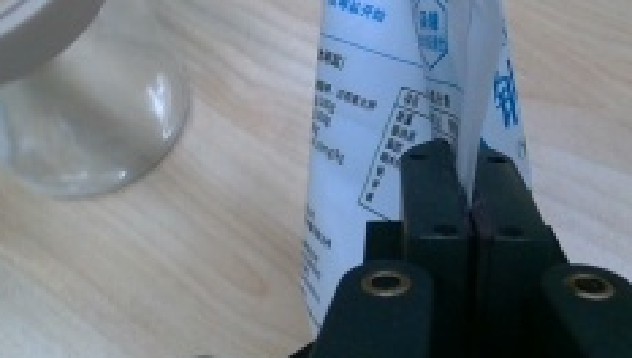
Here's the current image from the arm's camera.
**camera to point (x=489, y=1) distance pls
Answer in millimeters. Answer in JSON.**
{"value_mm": 86}

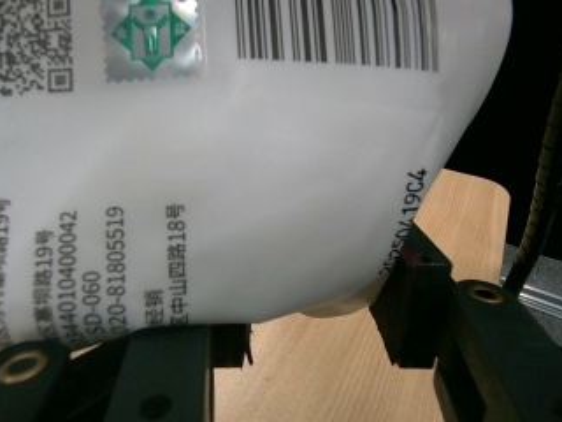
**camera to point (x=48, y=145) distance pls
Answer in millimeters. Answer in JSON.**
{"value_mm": 57}

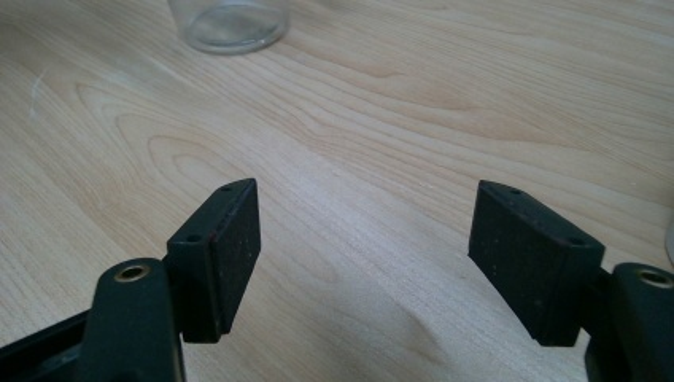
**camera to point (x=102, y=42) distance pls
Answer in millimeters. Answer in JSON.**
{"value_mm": 237}

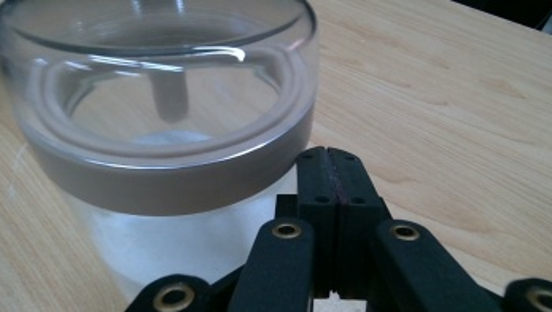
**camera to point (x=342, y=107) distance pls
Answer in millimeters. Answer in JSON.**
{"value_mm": 249}

